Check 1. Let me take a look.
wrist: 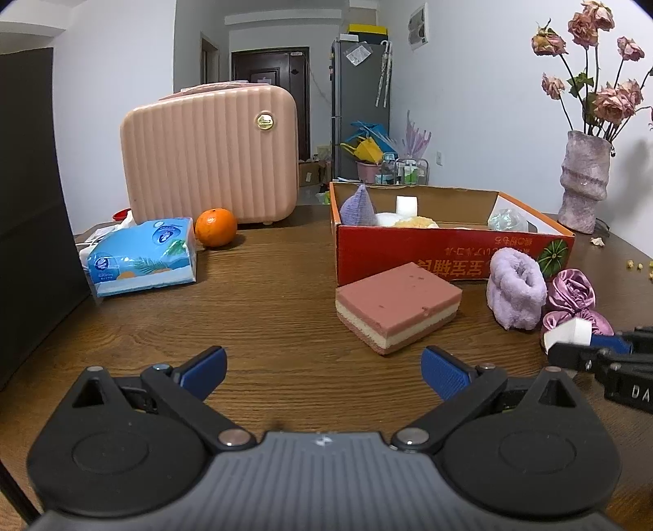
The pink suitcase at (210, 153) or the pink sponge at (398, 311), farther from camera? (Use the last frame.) The pink suitcase
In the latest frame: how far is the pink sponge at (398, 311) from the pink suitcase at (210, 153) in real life 37.1 cm
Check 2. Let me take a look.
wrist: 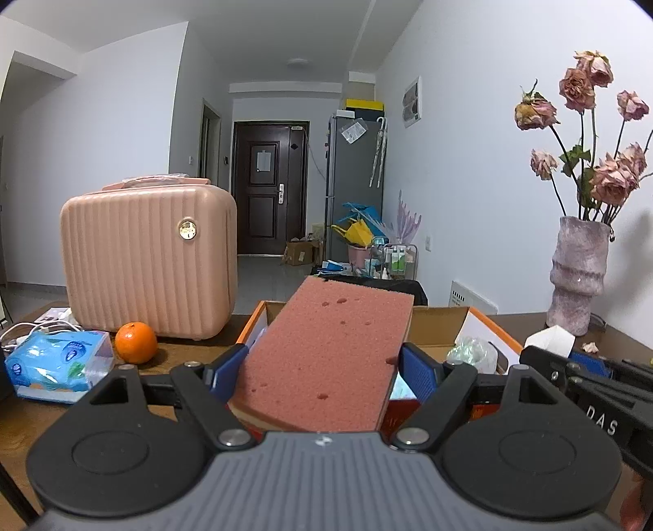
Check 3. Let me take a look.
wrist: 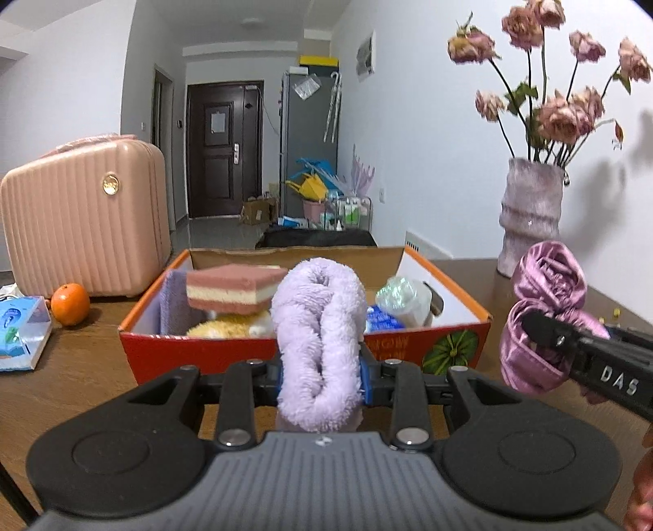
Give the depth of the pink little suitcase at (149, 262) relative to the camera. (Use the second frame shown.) 38.6 cm
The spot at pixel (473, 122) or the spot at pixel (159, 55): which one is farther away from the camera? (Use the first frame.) The spot at pixel (159, 55)
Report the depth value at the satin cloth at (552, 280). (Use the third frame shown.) 16.0 cm
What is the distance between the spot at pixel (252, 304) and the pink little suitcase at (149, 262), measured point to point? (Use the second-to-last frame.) 241.9 cm
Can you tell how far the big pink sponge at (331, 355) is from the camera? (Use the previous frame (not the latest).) 13.6 cm
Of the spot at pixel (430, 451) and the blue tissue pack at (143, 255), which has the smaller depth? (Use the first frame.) The spot at pixel (430, 451)
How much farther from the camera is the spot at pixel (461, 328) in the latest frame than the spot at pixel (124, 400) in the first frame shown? 17.2 cm
